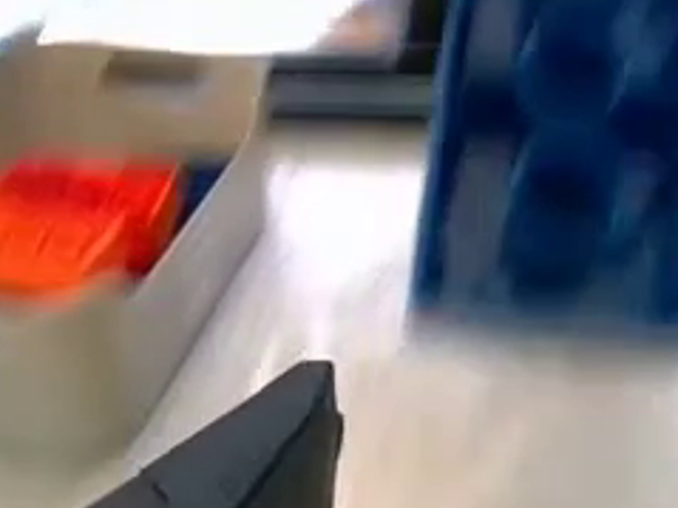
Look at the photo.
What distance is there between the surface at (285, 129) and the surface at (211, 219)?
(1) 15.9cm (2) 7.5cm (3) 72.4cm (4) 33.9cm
(1)
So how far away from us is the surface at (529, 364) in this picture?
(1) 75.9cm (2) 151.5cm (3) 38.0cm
(3)
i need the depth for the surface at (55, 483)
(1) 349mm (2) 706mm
(1)
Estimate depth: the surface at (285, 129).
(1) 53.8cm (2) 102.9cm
(1)
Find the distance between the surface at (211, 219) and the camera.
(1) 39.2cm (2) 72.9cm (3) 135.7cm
(1)
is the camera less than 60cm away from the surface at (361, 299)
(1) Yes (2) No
(1)
